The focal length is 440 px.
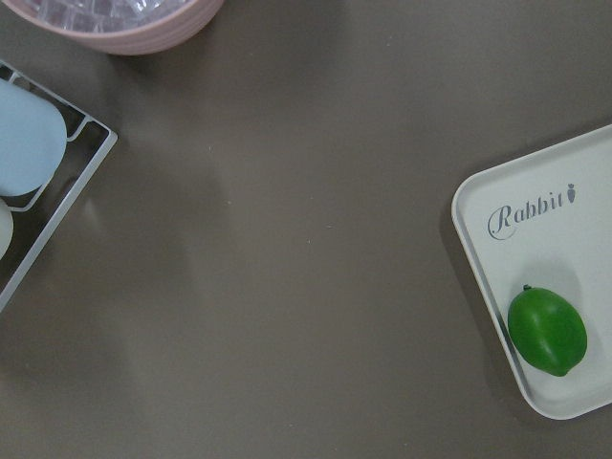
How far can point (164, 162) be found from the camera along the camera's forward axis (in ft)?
1.315

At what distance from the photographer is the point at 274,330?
38.9cm

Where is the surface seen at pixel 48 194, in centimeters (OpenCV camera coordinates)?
(-23.0, -3.3, 39.6)

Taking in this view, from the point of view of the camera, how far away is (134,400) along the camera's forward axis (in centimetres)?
38.5

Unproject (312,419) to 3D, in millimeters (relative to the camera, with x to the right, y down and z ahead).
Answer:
(5, 161, 384)

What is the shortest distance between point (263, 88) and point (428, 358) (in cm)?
28.2

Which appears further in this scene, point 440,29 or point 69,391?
point 440,29

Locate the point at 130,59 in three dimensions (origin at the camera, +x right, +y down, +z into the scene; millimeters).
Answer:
(-161, -158, 408)

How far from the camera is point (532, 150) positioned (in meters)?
0.401

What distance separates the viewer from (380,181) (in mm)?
400

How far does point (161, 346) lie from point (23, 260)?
142 mm

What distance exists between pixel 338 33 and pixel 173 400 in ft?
1.180

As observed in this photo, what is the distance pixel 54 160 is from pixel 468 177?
12.84 inches

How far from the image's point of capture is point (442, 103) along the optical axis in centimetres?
40.5

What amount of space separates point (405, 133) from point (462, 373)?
8.57 inches

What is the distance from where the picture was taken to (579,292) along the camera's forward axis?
1.278 ft

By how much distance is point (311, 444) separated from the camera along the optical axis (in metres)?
0.382

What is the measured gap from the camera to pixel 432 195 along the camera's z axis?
399 millimetres

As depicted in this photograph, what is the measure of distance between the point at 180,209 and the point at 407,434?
0.916 ft
